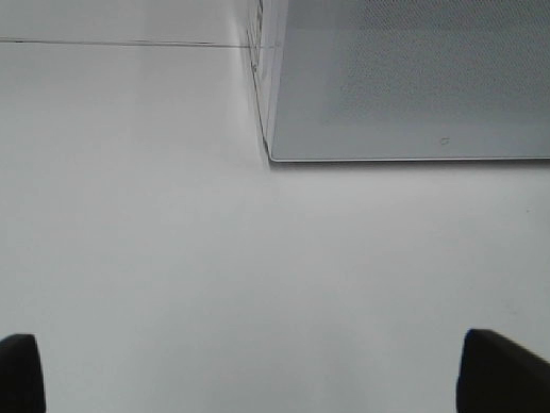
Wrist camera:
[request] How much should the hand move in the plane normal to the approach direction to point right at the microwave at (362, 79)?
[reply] right by 103 mm; up by 34 mm
